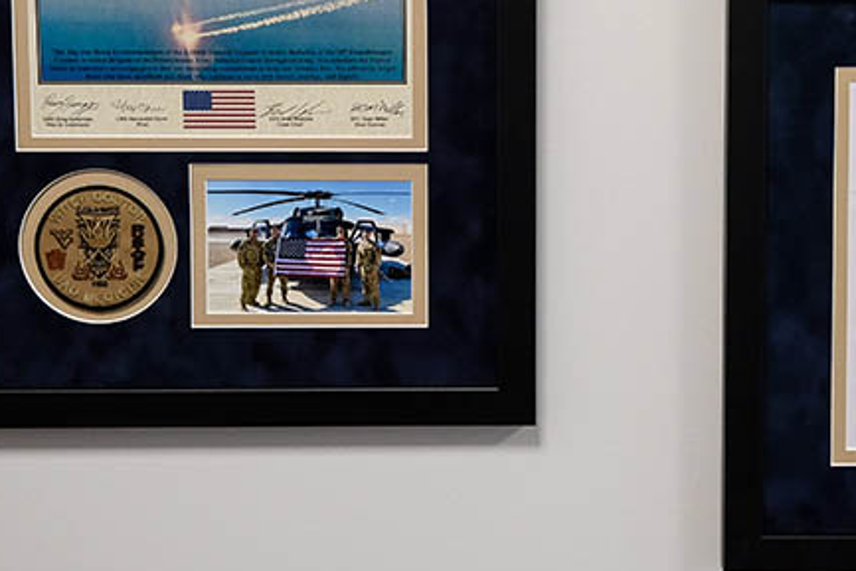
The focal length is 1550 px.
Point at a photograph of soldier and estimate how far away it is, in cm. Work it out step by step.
Pixel: (305, 247)
Edges: (198, 244), (422, 247)
Size in pixels = √((422 - 198)² + (247 - 244)²) = 224 px
True size ≈ 16.5 cm
Depth = focal length · true size / size in pixels = 1550 · 16.5 / 224 = 114.2 cm
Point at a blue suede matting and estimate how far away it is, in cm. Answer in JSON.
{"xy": [10, 176], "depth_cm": 113.4}
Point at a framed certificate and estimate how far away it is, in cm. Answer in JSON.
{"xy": [218, 68], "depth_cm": 112.7}
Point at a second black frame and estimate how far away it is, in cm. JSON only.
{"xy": [752, 247], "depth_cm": 113.5}
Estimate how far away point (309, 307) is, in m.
1.15
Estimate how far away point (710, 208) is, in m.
1.16
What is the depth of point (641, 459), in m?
1.17
